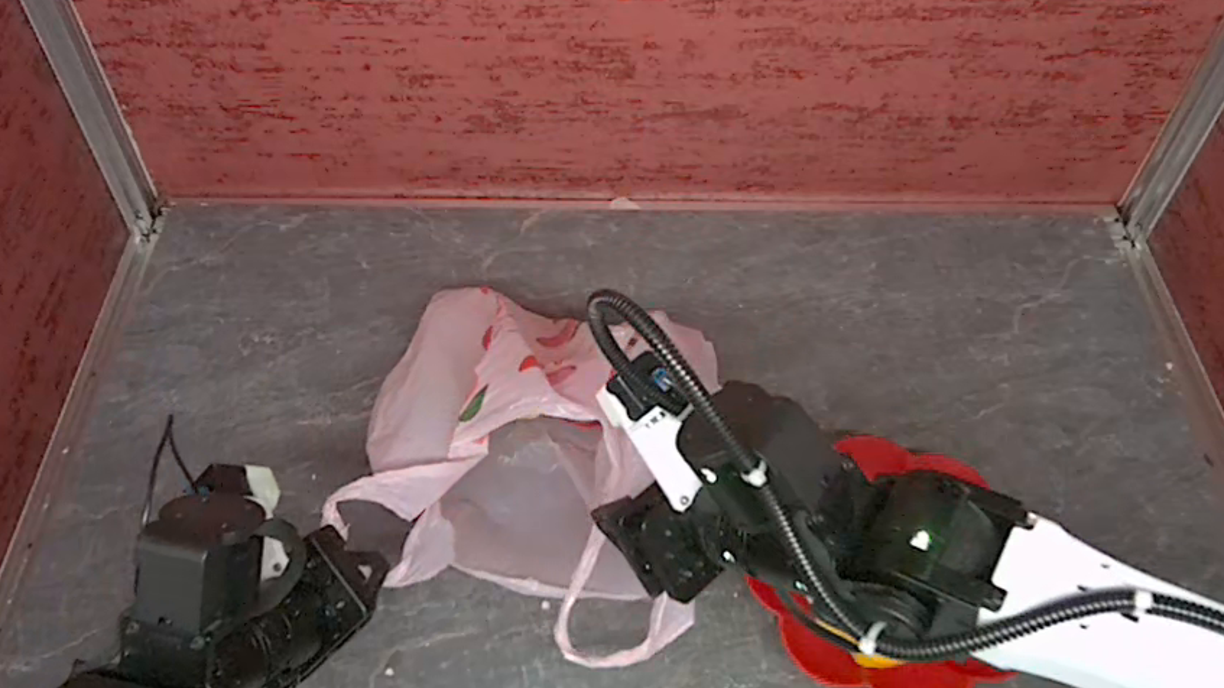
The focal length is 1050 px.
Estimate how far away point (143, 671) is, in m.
0.563
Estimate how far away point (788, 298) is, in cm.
115.9
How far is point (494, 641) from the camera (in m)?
0.908
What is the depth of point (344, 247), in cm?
119.8
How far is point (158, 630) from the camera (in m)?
0.557
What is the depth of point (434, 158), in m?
1.228
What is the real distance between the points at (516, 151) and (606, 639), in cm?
56.7
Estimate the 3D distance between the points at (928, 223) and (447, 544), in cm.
71.1
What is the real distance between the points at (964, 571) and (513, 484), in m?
0.556
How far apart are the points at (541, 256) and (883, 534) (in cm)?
72.5
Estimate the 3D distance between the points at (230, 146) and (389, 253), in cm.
22.6
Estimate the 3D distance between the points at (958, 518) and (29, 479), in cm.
92.3
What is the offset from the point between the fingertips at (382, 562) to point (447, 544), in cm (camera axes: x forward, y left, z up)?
4.6, -4.1, 0.3
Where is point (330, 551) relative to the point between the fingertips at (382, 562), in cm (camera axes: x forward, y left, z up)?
-10.0, 1.3, 3.2
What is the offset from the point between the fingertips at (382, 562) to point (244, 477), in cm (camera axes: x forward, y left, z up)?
-5.2, 8.4, 7.1
